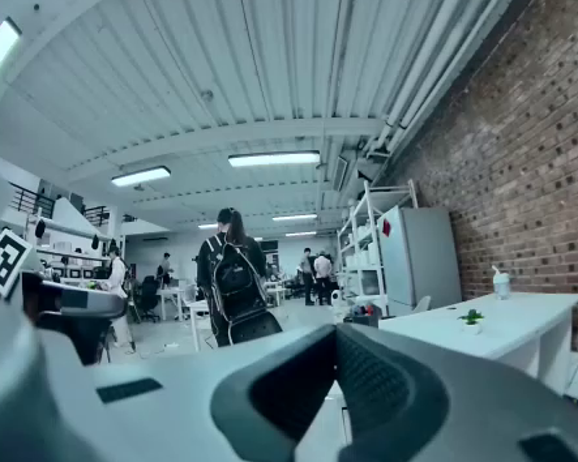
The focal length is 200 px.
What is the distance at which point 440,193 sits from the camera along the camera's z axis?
5.327 feet

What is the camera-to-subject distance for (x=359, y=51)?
1.376 metres

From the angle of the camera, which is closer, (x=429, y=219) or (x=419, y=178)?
(x=429, y=219)

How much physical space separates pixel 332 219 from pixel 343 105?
3.293 metres

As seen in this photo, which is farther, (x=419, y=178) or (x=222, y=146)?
(x=222, y=146)

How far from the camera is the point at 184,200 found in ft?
15.279

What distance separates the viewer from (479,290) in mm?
1130

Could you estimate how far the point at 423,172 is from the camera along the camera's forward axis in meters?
1.902

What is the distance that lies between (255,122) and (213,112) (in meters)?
0.531

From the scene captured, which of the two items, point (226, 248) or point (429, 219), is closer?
point (226, 248)

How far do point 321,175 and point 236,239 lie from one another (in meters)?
2.927

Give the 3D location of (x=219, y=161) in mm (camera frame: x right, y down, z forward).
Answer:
(-1201, -1160, 3289)

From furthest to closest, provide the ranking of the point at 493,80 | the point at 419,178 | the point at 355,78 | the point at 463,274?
1. the point at 419,178
2. the point at 355,78
3. the point at 463,274
4. the point at 493,80

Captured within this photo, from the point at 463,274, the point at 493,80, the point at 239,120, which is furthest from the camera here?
the point at 239,120

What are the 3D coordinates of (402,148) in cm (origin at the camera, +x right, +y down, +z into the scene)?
(155.0, -118.5, 232.6)

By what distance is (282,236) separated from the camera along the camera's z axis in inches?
214.70

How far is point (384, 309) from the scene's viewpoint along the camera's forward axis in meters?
1.846

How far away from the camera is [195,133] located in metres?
2.497

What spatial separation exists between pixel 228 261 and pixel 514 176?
1.978 metres

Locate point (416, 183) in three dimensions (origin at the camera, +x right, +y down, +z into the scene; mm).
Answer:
(1564, -600, 2066)

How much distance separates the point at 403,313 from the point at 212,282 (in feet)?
5.027

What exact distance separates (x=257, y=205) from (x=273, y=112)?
2.871 meters

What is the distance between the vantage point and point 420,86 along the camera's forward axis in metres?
1.294
